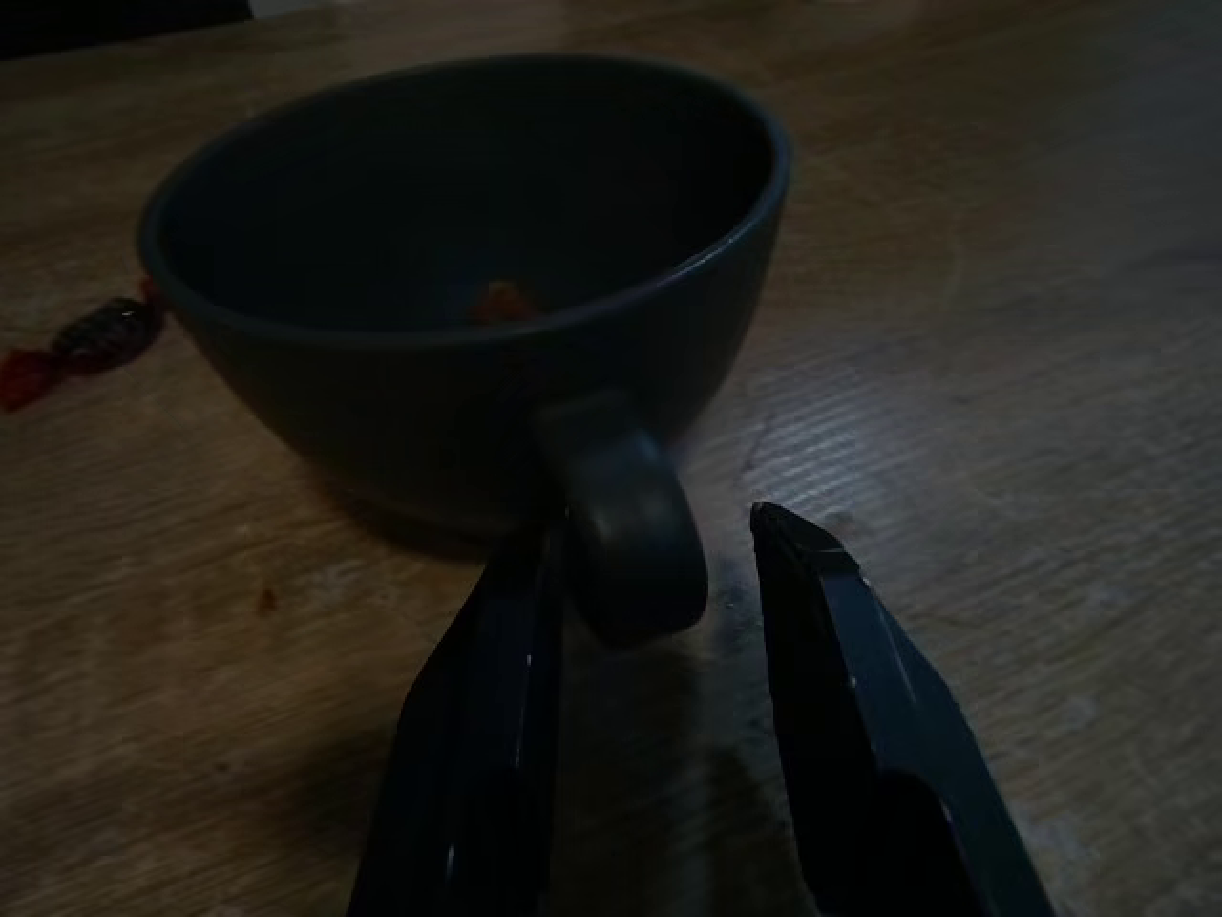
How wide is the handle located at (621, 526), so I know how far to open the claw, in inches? 0.6 inches
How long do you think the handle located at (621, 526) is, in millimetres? 31 millimetres end to end.
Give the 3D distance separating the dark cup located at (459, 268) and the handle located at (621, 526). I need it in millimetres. It comes to 106 millimetres.
